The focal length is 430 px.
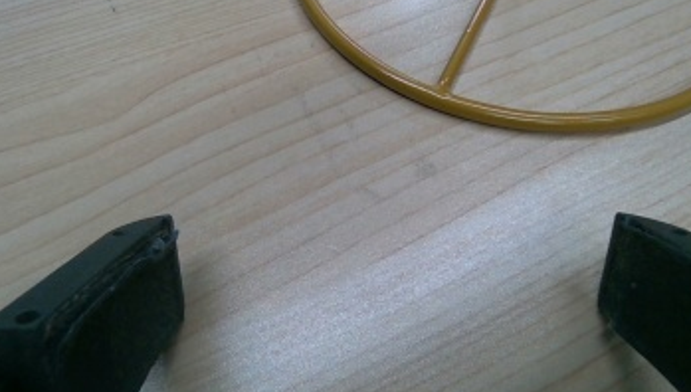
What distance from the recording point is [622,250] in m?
0.085

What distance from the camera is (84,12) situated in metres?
0.171

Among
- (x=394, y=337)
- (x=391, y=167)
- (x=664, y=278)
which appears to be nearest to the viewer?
(x=664, y=278)

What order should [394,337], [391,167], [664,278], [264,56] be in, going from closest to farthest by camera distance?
[664,278] < [394,337] < [391,167] < [264,56]

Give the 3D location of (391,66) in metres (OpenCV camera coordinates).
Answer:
(0.016, -0.046, 0.153)

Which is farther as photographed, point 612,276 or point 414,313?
point 414,313

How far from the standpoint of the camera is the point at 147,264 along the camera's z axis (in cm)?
7.7

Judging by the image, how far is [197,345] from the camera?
0.111m

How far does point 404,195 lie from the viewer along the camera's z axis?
5.12 inches

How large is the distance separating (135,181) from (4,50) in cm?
8.6

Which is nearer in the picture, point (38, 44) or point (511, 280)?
point (511, 280)

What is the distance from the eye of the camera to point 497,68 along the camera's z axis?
0.152 metres

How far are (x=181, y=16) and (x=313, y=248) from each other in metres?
0.111

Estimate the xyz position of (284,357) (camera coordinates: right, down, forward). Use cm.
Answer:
(-1.6, 4.1, 10.9)

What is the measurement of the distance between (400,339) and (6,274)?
0.369 ft

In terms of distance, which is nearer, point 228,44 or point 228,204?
point 228,204

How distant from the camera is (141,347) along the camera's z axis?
0.075 meters

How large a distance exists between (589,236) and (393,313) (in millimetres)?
61

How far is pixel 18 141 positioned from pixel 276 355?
0.114m

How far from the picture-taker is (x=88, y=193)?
0.435 feet

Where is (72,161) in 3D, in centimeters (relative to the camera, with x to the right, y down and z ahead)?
(-8.9, -1.1, 13.9)

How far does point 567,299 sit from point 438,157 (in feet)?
0.179

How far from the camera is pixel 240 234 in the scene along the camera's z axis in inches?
4.93
